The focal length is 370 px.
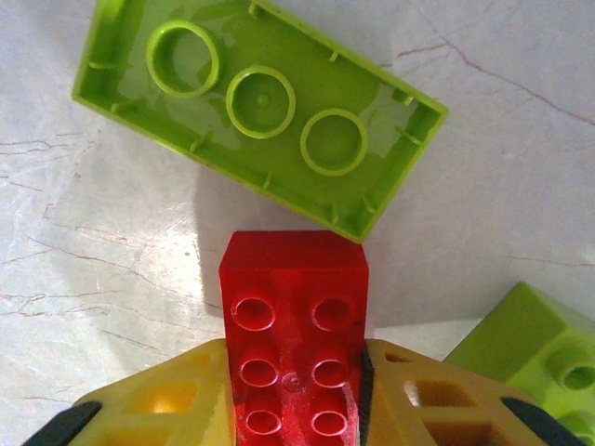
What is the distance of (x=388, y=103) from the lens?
0.072 metres

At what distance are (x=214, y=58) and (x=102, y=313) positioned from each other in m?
0.079

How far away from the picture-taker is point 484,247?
0.306 ft

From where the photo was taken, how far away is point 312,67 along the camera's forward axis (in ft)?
0.227

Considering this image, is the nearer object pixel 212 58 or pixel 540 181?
pixel 212 58

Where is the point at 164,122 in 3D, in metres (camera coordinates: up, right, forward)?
(0.021, -0.026, 0.074)

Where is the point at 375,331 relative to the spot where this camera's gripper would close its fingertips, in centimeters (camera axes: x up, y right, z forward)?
(0.4, 2.2, 1.2)

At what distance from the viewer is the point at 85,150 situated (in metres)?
0.086

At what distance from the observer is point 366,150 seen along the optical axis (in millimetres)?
76

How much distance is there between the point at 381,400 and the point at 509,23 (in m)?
0.078

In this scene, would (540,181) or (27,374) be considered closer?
(540,181)

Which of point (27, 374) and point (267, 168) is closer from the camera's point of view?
point (267, 168)

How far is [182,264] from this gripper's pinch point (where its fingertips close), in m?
0.040

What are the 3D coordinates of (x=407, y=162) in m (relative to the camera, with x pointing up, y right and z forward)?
(0.012, 0.022, 0.071)

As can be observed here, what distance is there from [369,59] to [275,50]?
2.1 cm

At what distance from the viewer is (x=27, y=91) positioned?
8.1cm

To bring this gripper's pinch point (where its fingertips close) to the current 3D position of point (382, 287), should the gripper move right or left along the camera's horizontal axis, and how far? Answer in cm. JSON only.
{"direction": "right", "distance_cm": 2.3}

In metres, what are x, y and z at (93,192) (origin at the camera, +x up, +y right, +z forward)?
(0.008, -0.049, 0.090)

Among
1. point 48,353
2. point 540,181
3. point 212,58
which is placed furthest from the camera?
point 48,353

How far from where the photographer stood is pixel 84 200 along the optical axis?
91mm

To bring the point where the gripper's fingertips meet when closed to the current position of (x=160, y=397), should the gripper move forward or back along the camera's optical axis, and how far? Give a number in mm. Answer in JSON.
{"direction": "back", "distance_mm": 23}

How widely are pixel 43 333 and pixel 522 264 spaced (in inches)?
5.41

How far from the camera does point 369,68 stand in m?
0.066

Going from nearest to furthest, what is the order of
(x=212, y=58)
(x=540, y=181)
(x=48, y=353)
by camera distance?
(x=212, y=58), (x=540, y=181), (x=48, y=353)

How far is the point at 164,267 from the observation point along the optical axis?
0.098 meters

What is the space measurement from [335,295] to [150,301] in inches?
2.20
